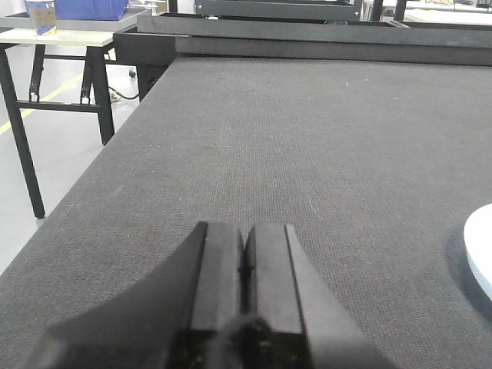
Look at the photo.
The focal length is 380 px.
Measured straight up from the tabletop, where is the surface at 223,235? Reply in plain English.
Relative to the tabletop, the height of the surface at 223,235 is 13.9 cm.

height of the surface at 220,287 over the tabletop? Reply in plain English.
Relative to the tabletop, the height of the surface at 220,287 is 14.3 cm.

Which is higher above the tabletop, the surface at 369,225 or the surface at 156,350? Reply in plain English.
Of the surface at 369,225 and the surface at 156,350, the surface at 156,350 is higher.

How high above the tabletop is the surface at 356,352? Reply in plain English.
Relative to the tabletop, the height of the surface at 356,352 is 14.6 cm.

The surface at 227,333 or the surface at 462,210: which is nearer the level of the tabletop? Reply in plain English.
The one that's lower is the surface at 462,210.

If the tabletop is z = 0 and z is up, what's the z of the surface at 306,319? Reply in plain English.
The surface at 306,319 is 14.4 cm above the tabletop.

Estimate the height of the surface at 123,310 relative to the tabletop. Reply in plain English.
Relative to the tabletop, the height of the surface at 123,310 is 14.7 cm.

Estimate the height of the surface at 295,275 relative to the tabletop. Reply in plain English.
The surface at 295,275 is 14.0 cm above the tabletop.

